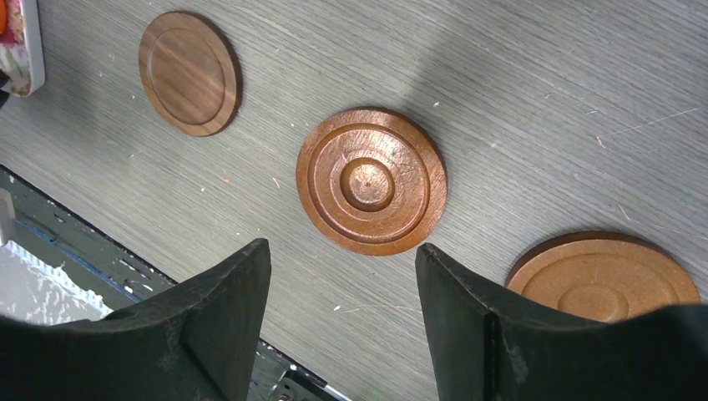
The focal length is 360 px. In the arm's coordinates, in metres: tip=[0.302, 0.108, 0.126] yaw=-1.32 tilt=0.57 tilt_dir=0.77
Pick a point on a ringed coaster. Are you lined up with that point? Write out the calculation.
Ringed coaster: at (370, 175)
Where the gripper would land: (394, 173)
Error right in the image ≈ -0.017 m
Error up in the image ≈ -0.004 m
Image right, in the arm's axes = (cos(yaw), sin(yaw)) = (cos(-1.32), sin(-1.32)) = (0.248, -0.969)
Image up, in the arm's axes = (-sin(yaw), cos(yaw)) = (0.969, 0.248)
Move = error right * image right + error up * image up = -0.017 * (0.248, -0.969) + (-0.004) * (0.969, 0.248) = (-0.008, 0.015) m
Target = tip + move = (0.302, 0.108) + (-0.008, 0.015) = (0.294, 0.123) m
Length of the move = sqrt((-0.008)^2 + 0.015^2) = 0.017 m
Lined up (within 0.02 m)? 0.017 < 0.02, so yes
